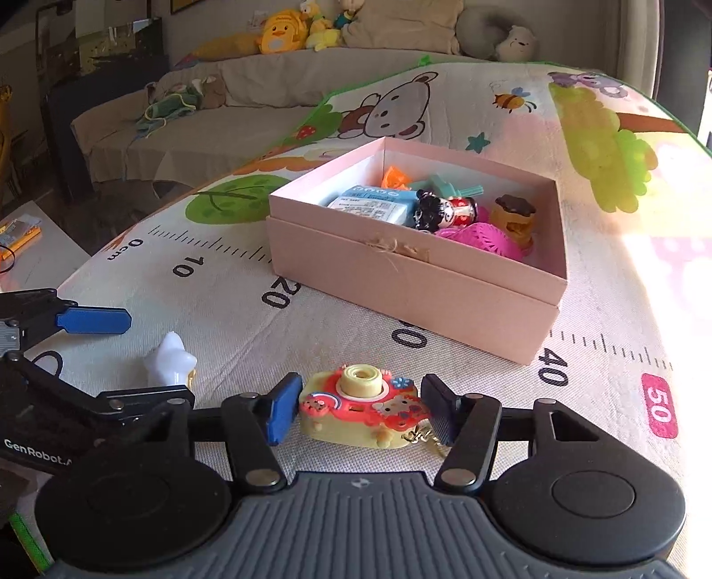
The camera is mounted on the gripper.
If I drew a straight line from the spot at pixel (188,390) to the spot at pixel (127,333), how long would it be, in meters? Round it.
0.10
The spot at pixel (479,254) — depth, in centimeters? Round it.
16
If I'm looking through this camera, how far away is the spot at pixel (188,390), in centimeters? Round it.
15
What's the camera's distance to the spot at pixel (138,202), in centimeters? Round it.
124
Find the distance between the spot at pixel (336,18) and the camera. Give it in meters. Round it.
1.09
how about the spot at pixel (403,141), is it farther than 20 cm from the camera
yes
